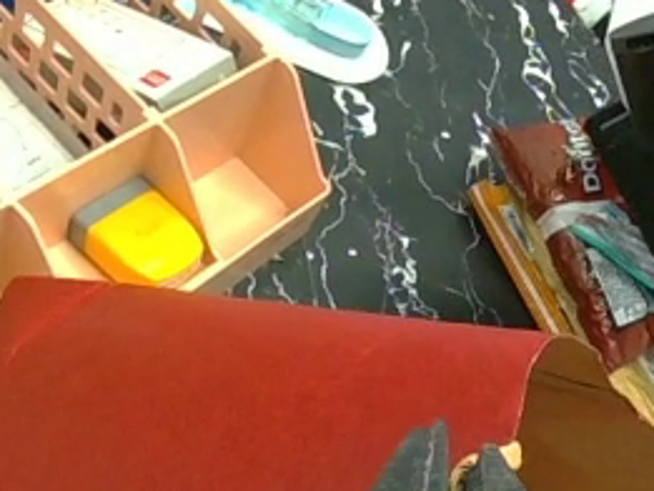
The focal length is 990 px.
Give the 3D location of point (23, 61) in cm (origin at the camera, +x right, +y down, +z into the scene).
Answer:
(-14.9, -9.1, 52.5)

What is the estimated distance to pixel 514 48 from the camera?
72.6cm

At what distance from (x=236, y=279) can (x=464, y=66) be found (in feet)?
0.852

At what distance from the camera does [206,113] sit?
510 mm

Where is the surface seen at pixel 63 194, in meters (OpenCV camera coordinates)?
(-0.115, -0.022, 0.459)

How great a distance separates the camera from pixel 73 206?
477 mm

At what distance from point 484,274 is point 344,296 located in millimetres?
98

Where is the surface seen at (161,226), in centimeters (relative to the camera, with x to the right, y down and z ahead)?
(-7.7, -0.8, 48.9)

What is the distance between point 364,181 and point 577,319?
6.17 inches

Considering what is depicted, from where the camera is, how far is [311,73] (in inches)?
25.36

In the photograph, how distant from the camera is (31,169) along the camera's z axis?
51.8 centimetres

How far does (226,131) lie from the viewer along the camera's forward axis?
1.791 ft

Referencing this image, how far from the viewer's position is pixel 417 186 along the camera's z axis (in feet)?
2.044

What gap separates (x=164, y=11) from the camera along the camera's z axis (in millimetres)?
559

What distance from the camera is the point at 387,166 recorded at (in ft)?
2.047
